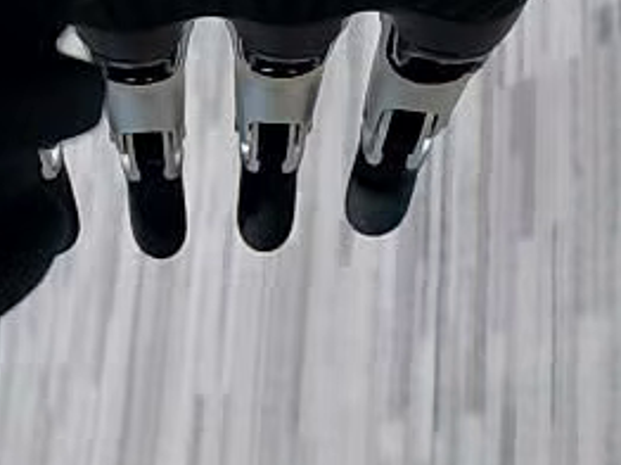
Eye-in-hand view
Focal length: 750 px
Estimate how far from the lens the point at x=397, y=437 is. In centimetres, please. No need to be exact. 63
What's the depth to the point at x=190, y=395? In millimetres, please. 837
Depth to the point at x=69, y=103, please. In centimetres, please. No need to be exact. 7
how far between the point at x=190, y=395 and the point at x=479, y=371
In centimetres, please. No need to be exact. 37
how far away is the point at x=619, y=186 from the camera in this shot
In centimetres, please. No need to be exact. 57
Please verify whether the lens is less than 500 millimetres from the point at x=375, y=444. no
